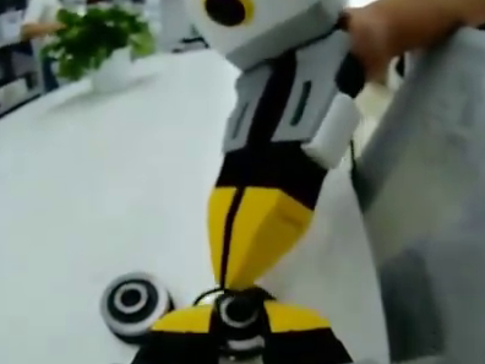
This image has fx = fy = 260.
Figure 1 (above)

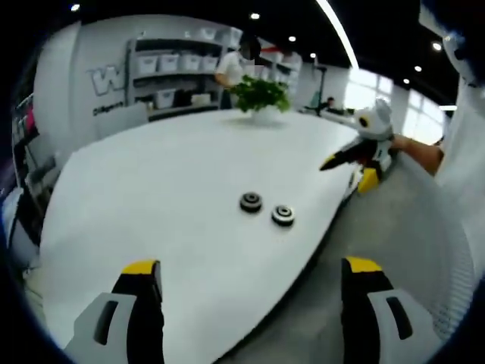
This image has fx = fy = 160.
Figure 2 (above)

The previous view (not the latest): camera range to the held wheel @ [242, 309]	5 inches
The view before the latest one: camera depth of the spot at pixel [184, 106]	19 inches
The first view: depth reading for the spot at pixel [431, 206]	7 inches
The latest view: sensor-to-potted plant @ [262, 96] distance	31 inches
